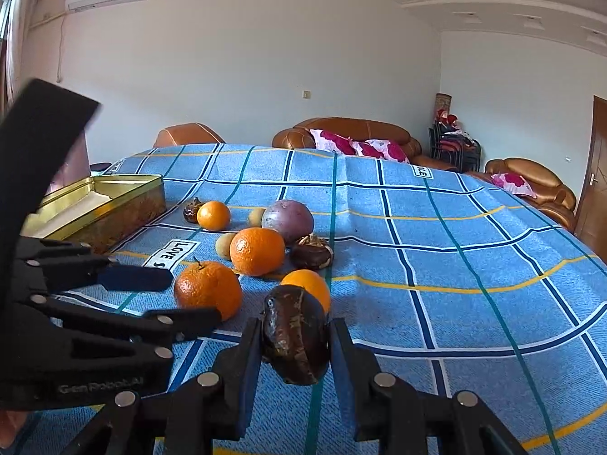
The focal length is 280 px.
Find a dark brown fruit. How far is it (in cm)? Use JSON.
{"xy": [296, 334], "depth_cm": 10.4}
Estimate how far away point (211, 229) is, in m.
0.31
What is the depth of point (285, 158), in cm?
45.9
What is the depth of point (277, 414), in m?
0.13
